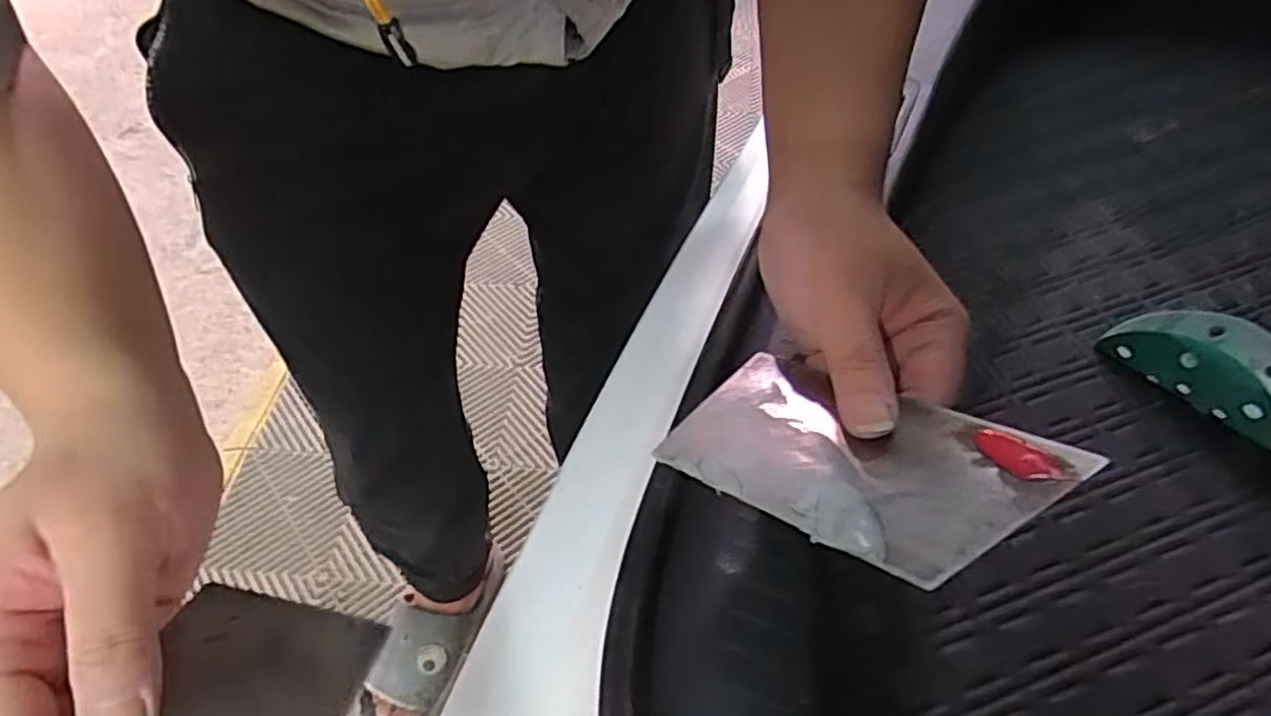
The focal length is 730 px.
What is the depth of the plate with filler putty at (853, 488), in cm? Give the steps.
Endpoints: (654, 453), (1106, 465)
True size ≈ 16.1 cm
Size in pixels = √((1106 - 654)² + (465 - 453)²) = 452 px
Depth = focal length × true size / size in pixels = 730 × 16.1 / 452 = 26.0 cm
